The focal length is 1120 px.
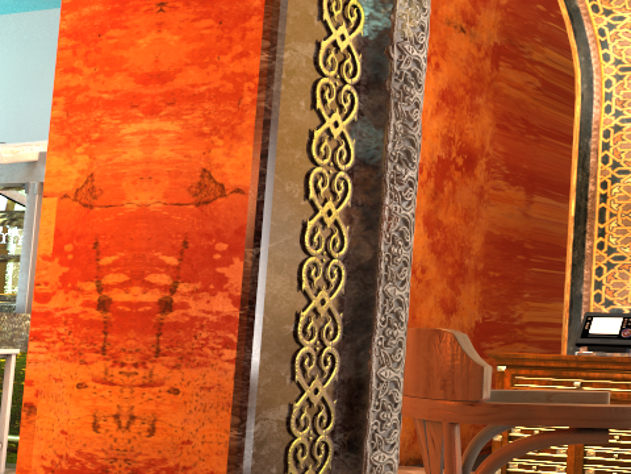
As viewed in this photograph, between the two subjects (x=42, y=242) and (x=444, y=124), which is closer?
(x=42, y=242)

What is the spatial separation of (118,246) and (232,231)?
55 centimetres

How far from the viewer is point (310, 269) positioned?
4.49 meters

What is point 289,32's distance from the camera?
4400mm

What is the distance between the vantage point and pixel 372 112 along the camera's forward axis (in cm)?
476

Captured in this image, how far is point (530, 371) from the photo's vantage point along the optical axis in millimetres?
7930

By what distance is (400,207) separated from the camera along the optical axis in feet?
15.5

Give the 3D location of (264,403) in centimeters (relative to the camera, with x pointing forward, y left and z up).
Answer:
(431, 15, -60)

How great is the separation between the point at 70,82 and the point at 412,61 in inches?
51.9

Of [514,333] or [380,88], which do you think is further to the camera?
[514,333]

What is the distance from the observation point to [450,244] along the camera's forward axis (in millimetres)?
10774

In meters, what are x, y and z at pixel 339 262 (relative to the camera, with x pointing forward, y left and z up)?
(4.59, -0.10, -0.10)

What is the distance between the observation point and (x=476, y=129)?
11.1 meters

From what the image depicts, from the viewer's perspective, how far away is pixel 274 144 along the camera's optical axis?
4.34 metres

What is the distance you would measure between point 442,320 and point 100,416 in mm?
6299

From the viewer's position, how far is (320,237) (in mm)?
4523

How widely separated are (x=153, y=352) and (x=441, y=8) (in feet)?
22.3

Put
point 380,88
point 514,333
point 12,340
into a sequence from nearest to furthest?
1. point 380,88
2. point 12,340
3. point 514,333

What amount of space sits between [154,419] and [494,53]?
7.63 m

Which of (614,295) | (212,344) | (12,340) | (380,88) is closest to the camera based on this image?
(212,344)

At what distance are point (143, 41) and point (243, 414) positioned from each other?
152 cm

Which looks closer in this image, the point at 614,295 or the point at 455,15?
the point at 614,295

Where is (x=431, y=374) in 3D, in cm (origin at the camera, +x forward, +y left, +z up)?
(267, -27, -32)
